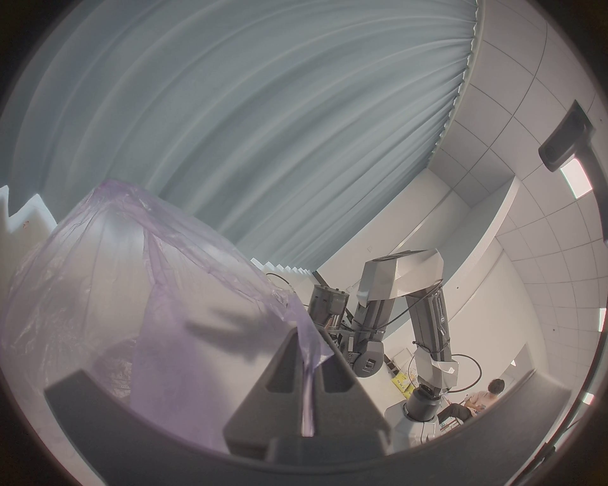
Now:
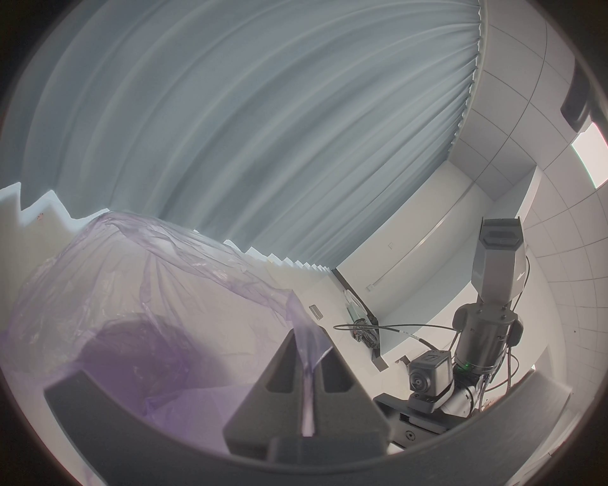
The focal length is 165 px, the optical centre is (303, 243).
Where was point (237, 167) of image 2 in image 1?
[221, 177]
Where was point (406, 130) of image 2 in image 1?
[387, 141]
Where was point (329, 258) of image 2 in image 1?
[309, 261]
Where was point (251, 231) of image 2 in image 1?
[232, 237]
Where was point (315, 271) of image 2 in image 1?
[296, 274]
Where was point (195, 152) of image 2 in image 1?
[179, 160]
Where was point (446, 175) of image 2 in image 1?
[424, 182]
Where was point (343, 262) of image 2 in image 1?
[322, 264]
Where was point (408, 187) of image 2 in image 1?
[387, 193]
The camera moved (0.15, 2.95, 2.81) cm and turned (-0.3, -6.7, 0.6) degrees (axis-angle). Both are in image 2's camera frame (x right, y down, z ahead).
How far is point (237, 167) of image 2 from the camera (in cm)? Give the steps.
Same point in image 1: (221, 177)
Lens distortion: too large to triangulate
Depth ≈ 48.8 cm
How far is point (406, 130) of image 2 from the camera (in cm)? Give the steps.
Same point in image 1: (387, 141)
Lens distortion: too large to triangulate
Depth ≈ 87.4 cm
